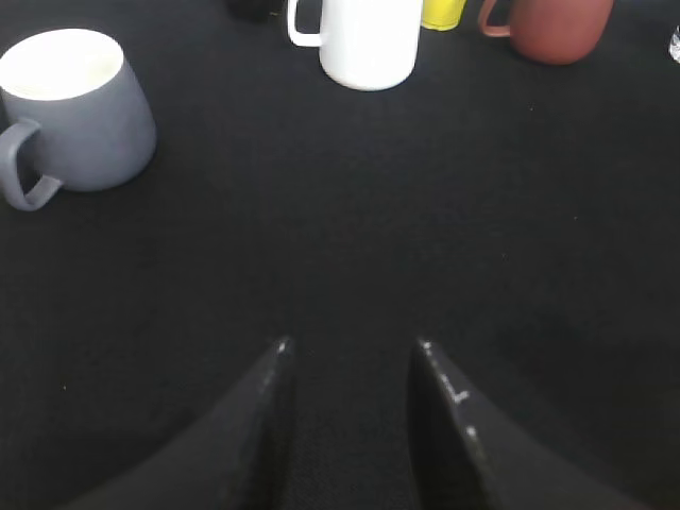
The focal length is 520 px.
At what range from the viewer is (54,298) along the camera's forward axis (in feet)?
1.015

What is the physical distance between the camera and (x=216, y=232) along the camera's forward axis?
0.347 meters

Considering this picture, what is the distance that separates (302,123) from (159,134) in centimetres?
11.3

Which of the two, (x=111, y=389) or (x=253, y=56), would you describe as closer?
(x=111, y=389)

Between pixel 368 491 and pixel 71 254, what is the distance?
0.745 feet

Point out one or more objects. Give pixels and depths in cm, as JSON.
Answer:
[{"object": "grey mug", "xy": [73, 119], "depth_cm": 31.5}]

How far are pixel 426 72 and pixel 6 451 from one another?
42.0 cm

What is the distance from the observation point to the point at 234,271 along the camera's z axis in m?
0.327

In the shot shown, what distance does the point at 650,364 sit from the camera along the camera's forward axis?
30.1 cm

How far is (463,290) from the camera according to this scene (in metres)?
0.326

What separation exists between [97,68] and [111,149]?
2.05 inches

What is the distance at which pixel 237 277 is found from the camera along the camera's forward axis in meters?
0.324

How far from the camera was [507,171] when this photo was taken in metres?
0.401

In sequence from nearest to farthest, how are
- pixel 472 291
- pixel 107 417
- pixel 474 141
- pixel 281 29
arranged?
1. pixel 107 417
2. pixel 472 291
3. pixel 474 141
4. pixel 281 29

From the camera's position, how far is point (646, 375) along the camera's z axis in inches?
11.67

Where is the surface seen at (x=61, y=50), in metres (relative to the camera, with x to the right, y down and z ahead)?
(-0.178, -0.119, 0.336)

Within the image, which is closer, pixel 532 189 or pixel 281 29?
pixel 532 189

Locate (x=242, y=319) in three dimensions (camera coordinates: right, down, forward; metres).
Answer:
(-0.057, 0.048, 0.305)
